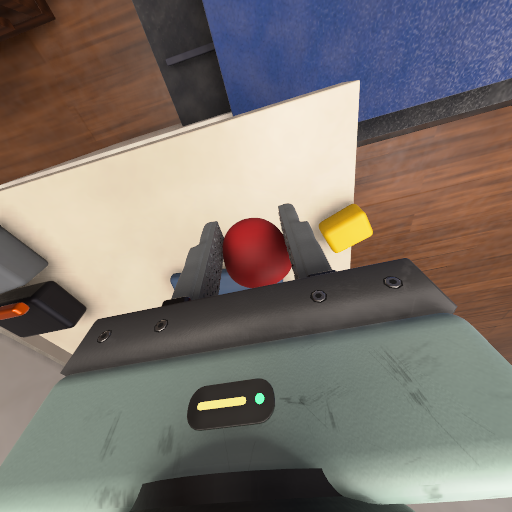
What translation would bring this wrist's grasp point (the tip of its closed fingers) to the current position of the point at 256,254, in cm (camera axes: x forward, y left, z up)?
(-2.5, -0.4, -2.2)

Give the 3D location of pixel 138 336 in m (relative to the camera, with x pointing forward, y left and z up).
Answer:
(0.064, 0.037, -0.026)

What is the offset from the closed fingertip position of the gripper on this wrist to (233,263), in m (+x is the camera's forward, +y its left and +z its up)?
(-0.021, 0.010, -0.028)

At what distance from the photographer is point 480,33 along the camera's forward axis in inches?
12.13

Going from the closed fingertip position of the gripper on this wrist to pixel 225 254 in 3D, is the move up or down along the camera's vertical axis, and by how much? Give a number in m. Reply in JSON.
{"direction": "down", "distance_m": 0.022}

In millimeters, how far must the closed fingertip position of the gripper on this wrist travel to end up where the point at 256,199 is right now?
149

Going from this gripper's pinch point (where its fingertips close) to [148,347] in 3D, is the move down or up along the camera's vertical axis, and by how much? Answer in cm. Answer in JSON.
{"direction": "down", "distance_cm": 5.0}

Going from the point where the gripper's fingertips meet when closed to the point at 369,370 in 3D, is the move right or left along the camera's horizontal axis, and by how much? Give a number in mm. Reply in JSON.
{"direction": "right", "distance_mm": 27}

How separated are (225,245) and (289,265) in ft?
0.15

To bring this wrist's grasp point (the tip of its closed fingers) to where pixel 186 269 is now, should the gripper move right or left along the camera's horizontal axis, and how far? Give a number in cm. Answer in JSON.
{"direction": "left", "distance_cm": 3.3}

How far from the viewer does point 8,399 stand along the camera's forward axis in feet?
4.82

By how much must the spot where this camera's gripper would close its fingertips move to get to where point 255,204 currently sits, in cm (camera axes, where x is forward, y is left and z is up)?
(14.2, -0.3, 5.1)

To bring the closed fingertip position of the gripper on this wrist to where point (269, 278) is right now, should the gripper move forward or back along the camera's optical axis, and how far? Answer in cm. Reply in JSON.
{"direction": "back", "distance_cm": 2.0}

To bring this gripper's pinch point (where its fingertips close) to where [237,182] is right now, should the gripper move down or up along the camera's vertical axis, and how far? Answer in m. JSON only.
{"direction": "up", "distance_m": 0.076}

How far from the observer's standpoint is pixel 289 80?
1.090 feet

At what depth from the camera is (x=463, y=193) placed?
3.710 ft

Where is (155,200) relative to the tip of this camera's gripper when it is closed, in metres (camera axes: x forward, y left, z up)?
(0.132, 0.136, 0.054)

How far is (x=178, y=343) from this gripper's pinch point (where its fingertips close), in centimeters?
10.6

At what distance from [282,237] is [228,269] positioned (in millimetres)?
42

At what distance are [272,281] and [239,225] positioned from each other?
4.3 centimetres
